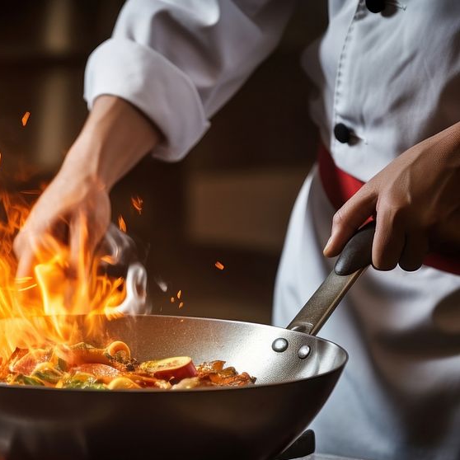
Q: The point at (x=149, y=349) and the stainless steel pan at (x=72, y=415): which is further from the camera?
a: the stainless steel pan at (x=72, y=415)
b: the point at (x=149, y=349)
A: b
Q: Judge whether the tomato slice at (x=170, y=368) lies more than 60 centimetres away from the camera.
a: No
b: Yes
A: b
Q: Let me check the distance from the stainless steel pan at (x=72, y=415) to the point at (x=149, y=349).
a: 14.7 centimetres
b: 29.5 centimetres
A: b
Q: Find the distance between the point at (x=28, y=330) and the camera.
a: 71.4 centimetres
b: 28.8 centimetres
c: 45.3 centimetres
d: 112.5 centimetres
A: d
Q: Where along the depth axis is the point at (x=454, y=330), counting from the camera?
a: 121.2 centimetres
b: 181.1 centimetres
c: 270.8 centimetres
A: a
Q: What distance separates the tomato slice at (x=170, y=368) from the point at (x=28, y=330)?
a: 38.9 centimetres
b: 27.2 centimetres
c: 19.1 centimetres
d: 13.3 centimetres
A: d
Q: From the camera's point of view, is the point at (x=159, y=108) more than 200 centimetres away?
a: No
b: Yes
A: a
Q: Tell me how far it is between the point at (x=454, y=330) and the point at (x=159, y=108).
a: 34.2 centimetres
b: 17.0 centimetres
A: a
